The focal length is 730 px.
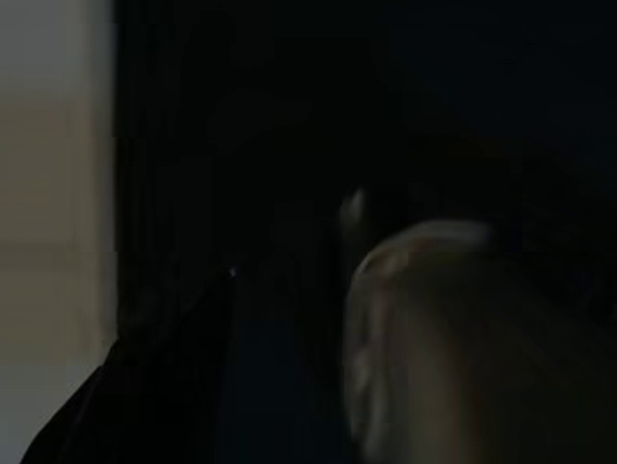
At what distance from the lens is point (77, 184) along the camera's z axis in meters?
0.592

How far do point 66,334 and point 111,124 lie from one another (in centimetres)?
17.5

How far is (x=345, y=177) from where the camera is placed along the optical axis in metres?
0.584

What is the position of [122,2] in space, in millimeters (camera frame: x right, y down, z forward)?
(-138, -172, 561)

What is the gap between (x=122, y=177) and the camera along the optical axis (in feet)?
1.933

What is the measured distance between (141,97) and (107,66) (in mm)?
33

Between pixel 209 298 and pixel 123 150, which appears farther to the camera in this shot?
pixel 123 150

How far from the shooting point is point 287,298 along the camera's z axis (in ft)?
1.971

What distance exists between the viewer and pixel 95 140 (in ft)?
1.916

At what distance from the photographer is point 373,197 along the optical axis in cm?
58.5

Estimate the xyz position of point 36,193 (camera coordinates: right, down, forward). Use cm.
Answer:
(-20.9, -3.0, 59.4)

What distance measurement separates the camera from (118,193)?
59.1 cm

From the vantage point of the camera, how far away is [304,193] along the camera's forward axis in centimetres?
58.8

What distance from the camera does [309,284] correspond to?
0.598 meters

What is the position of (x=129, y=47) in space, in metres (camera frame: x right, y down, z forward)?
(-0.134, -0.141, 0.568)

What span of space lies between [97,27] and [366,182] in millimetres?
235

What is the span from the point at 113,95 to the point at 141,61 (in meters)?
0.034

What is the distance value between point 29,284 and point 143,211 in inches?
4.28

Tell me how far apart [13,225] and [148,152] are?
12.1 centimetres
